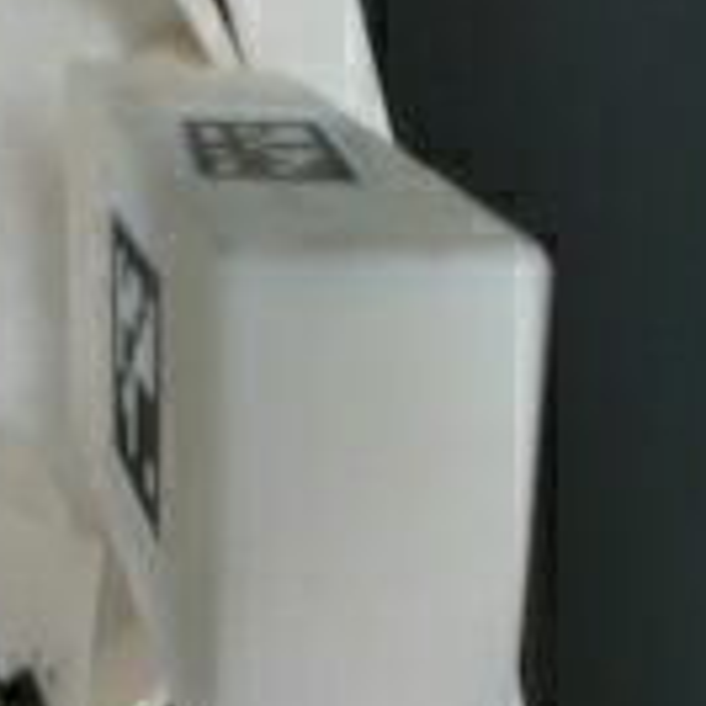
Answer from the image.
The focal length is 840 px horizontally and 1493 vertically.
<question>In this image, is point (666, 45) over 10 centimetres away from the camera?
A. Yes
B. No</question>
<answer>A.</answer>
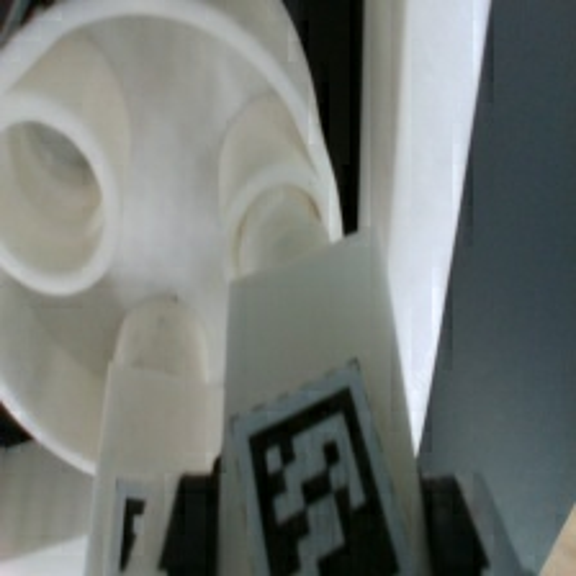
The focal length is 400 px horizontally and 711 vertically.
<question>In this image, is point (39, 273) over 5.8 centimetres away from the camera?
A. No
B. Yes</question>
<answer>B.</answer>
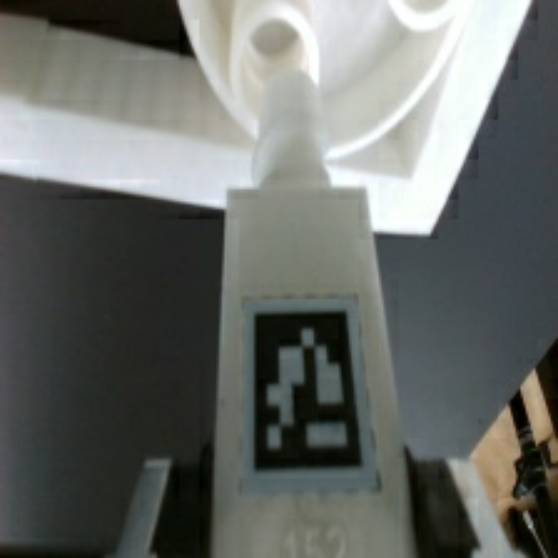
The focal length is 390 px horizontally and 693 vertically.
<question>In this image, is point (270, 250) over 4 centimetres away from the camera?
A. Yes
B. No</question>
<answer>A.</answer>
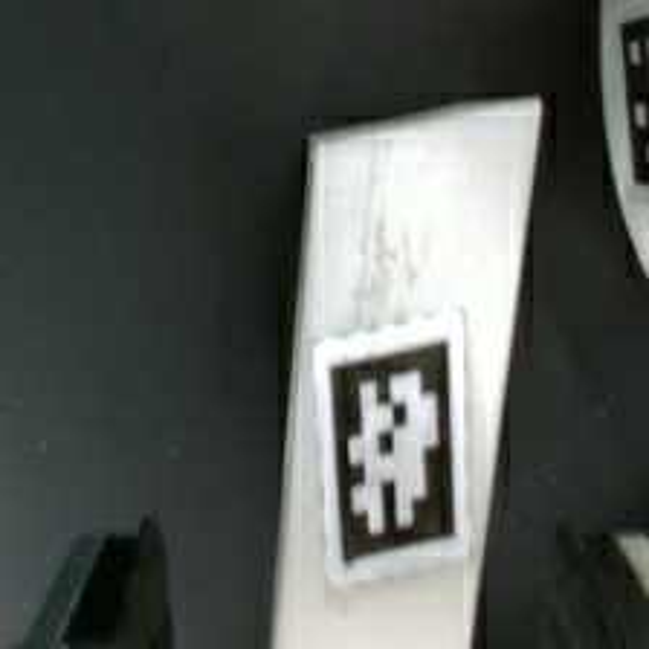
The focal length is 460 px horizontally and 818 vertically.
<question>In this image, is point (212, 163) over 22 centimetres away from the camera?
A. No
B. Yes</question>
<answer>A.</answer>
